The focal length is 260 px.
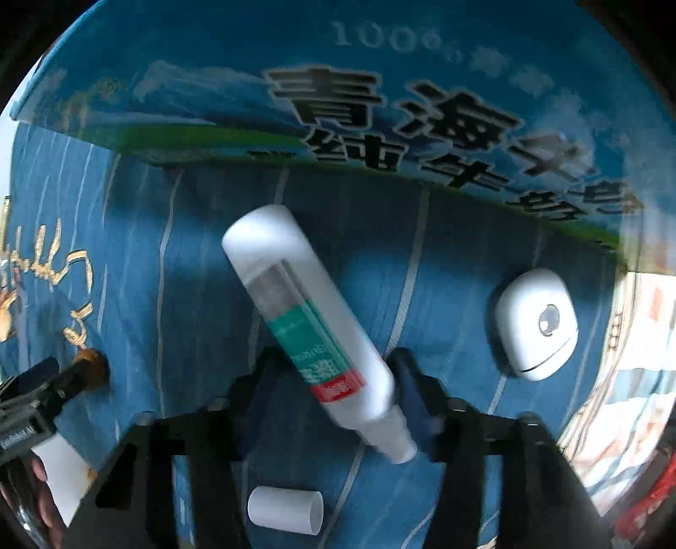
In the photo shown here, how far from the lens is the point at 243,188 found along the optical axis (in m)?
0.114

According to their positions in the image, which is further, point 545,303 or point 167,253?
point 167,253

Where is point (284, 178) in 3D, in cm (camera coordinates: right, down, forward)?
(-2.5, -4.9, 11.1)

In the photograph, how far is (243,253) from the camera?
88 mm

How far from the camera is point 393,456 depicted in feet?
0.342

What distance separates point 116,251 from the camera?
126 mm

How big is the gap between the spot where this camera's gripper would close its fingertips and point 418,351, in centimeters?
4.0

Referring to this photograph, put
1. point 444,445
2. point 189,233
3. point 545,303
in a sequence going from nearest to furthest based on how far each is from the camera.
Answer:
1. point 444,445
2. point 545,303
3. point 189,233

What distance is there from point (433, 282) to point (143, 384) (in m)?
0.187

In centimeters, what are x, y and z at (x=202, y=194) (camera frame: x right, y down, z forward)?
(-7.0, -4.7, 11.6)

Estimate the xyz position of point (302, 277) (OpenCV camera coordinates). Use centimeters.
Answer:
(-1.2, -0.3, 9.0)

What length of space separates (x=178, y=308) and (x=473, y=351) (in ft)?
0.500

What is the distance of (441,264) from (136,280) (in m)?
0.169

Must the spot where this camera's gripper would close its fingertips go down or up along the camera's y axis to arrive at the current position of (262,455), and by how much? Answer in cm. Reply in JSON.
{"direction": "down", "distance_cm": 6.4}

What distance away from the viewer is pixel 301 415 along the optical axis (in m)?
0.121

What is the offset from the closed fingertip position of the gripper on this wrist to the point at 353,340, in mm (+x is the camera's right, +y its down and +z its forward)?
(5, -16, -35)

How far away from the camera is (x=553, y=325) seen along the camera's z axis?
88 millimetres

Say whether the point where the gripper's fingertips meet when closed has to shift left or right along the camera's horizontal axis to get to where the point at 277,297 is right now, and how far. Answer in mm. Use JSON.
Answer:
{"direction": "left", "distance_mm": 22}

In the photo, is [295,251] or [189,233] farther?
[189,233]

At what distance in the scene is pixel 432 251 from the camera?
0.353 ft

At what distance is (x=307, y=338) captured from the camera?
90 mm

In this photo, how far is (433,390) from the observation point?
8.3 cm

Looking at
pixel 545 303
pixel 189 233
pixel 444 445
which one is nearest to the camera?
pixel 444 445

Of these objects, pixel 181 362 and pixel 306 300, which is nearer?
pixel 306 300

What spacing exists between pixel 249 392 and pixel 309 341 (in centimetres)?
2.8

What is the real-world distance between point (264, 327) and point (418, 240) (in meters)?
0.080

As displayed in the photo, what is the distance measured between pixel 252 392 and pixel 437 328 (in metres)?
0.081
